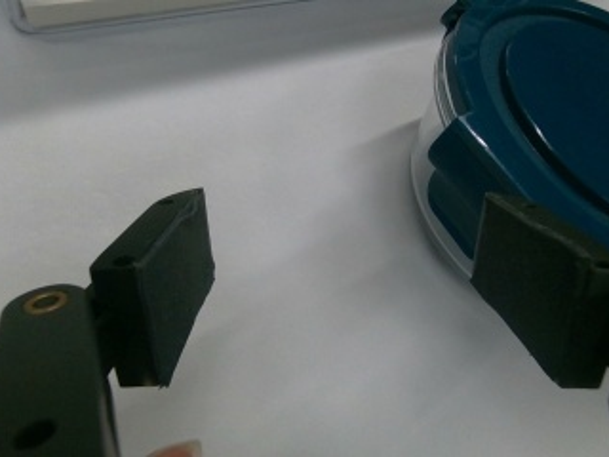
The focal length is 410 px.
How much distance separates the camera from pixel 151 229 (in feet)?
0.27

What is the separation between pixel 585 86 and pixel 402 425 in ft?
0.45

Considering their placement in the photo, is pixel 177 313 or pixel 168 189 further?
pixel 168 189

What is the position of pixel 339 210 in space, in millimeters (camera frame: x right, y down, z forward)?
(15, -8, 178)

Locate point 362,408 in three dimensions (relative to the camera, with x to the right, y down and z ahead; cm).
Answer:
(2.0, 6.1, 13.9)

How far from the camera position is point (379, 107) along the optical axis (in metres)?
0.22

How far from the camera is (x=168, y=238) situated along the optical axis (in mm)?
82

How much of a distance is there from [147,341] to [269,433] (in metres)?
0.07

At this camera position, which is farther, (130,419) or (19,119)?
(19,119)

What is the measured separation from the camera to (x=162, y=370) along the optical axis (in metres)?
0.08

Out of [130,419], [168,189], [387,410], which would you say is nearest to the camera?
[130,419]

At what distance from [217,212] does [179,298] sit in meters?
0.08

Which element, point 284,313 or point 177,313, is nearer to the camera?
point 177,313

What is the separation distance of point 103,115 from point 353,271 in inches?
4.76

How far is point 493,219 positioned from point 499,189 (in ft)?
0.03

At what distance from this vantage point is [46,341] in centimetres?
6.3

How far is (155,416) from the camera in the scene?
122mm

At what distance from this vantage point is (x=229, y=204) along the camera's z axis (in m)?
0.17

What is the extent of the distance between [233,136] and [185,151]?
0.075ft

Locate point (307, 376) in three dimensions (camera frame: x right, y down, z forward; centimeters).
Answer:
(0.1, 5.0, 13.9)

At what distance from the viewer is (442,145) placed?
125mm

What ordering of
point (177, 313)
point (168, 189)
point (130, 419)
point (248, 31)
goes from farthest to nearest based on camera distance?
point (248, 31) → point (168, 189) → point (130, 419) → point (177, 313)

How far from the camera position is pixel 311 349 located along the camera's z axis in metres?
0.14
